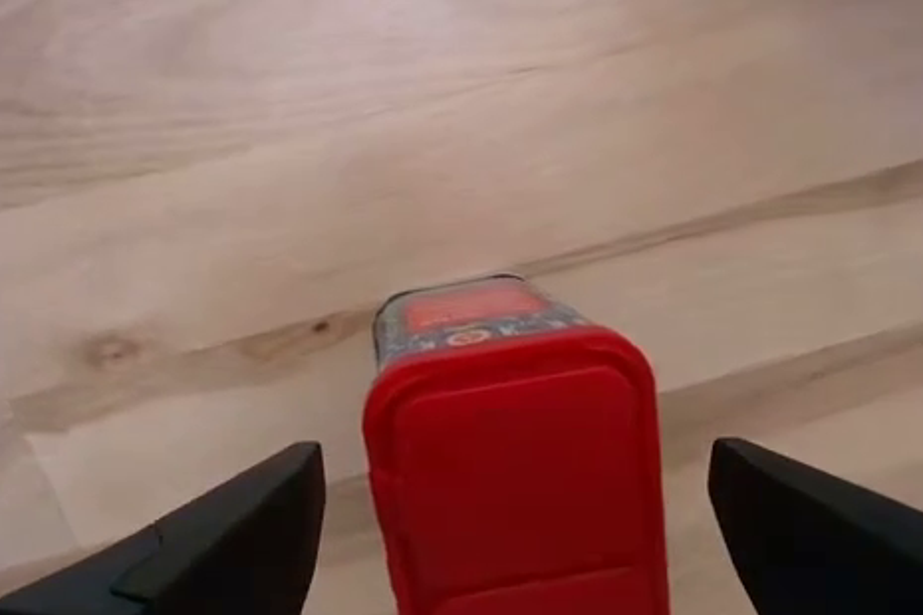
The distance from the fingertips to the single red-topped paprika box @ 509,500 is 0.007 metres.
